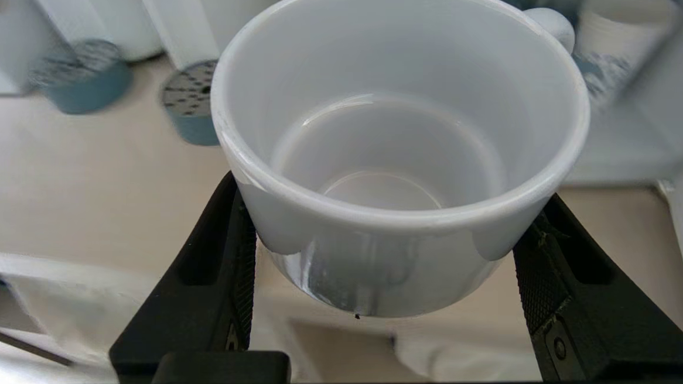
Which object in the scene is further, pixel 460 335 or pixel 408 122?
pixel 460 335

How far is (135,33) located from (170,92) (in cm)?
15.5

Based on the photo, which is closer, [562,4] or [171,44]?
[562,4]

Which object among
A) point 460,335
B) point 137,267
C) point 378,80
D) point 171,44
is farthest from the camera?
point 171,44

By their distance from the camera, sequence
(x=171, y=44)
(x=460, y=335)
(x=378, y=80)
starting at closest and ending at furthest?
(x=378, y=80) → (x=460, y=335) → (x=171, y=44)

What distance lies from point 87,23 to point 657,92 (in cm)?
73.5

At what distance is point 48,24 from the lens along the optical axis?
634 millimetres

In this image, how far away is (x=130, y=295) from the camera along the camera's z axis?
0.446 meters

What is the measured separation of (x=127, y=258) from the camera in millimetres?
414

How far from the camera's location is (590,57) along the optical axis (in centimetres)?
35.0

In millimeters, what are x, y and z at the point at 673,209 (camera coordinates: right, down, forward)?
(314, 16, 347)

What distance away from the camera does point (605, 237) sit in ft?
1.196

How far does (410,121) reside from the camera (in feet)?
0.429

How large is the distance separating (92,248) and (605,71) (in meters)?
0.566

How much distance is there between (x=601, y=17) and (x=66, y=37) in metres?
0.718

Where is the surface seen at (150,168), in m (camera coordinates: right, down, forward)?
(-0.249, -0.030, 0.499)

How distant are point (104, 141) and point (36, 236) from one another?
0.522 feet

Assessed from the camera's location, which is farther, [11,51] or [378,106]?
[11,51]

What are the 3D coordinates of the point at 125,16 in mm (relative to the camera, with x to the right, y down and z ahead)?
(-323, -262, 568)

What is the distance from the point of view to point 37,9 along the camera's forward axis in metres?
0.618

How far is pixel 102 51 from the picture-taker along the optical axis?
0.602 meters

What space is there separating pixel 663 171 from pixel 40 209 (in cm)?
70.0

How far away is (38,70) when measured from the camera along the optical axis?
61.0 cm
